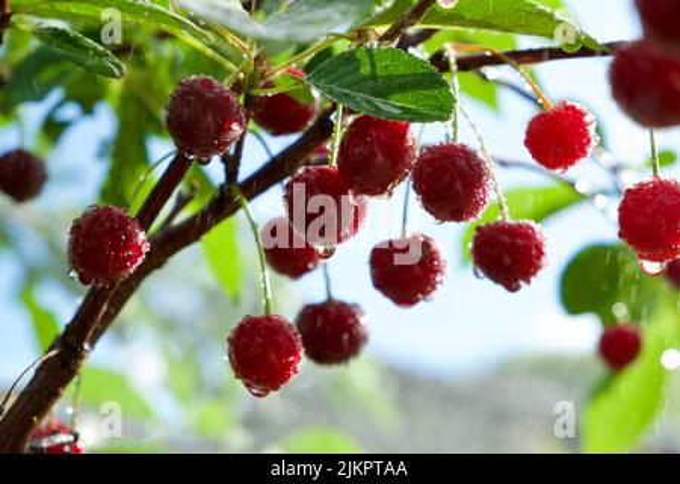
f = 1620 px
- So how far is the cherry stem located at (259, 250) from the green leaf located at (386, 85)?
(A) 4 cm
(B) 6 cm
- B
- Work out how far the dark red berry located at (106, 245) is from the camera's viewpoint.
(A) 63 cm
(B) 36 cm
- B
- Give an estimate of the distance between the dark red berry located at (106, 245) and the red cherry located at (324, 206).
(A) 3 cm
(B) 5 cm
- B
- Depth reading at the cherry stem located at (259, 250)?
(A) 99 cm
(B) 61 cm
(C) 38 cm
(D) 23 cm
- C
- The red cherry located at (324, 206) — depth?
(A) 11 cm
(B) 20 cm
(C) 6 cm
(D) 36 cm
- D
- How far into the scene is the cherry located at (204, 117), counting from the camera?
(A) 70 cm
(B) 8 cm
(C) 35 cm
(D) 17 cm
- C
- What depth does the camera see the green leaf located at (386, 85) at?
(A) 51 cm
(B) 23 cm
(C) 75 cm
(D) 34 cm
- D
